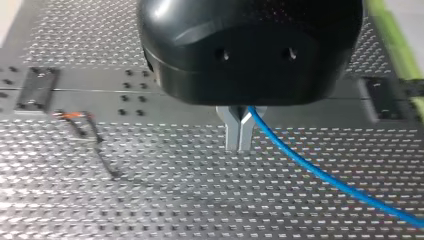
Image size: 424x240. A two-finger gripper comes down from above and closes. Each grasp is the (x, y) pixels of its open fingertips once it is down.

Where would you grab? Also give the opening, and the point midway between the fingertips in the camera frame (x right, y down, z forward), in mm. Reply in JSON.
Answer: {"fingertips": [[373, 196], [375, 227]], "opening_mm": 30, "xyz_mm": [148, 76, 283]}

